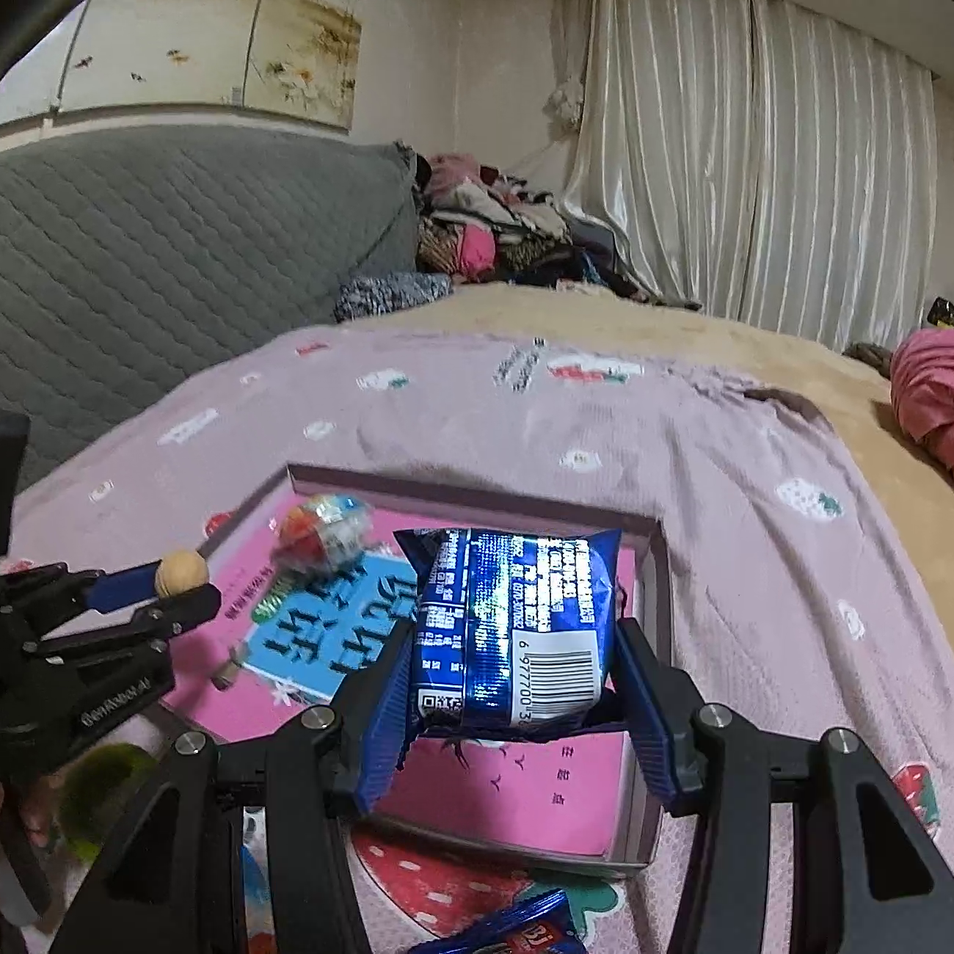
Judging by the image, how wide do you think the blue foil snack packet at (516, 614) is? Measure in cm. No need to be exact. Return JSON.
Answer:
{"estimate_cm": 5}
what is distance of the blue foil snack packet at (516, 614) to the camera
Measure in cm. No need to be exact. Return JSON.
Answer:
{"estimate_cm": 11}
